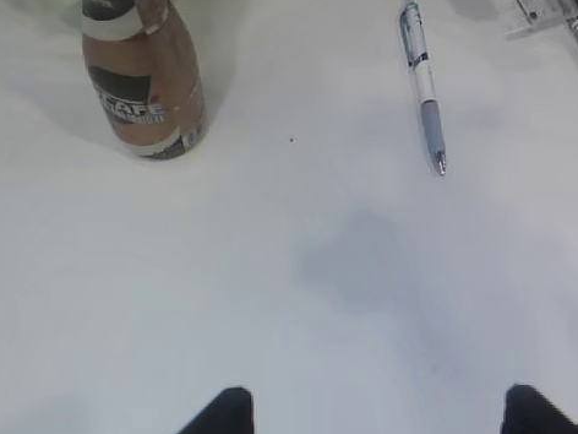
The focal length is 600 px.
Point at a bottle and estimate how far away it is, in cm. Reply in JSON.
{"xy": [140, 57], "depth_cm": 29.9}
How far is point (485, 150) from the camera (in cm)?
43.2
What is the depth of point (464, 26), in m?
0.462
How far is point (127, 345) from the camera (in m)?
0.349
